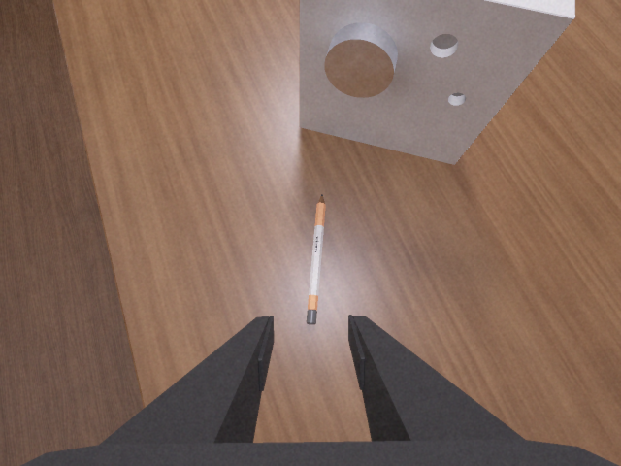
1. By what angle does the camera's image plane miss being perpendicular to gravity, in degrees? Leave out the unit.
20
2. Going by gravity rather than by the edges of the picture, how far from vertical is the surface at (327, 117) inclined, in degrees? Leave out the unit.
0
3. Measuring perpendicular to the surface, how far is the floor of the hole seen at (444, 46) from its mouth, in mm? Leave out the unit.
8
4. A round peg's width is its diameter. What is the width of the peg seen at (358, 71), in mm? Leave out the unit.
47
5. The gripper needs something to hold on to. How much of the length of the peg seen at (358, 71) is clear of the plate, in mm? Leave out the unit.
14
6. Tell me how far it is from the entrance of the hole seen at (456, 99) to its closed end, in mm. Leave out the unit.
9
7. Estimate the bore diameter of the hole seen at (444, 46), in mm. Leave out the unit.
16
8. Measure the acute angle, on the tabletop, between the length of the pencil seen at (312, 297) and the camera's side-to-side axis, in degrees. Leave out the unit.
85
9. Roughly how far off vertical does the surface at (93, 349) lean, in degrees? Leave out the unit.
90
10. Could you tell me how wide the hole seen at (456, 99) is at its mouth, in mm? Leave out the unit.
12
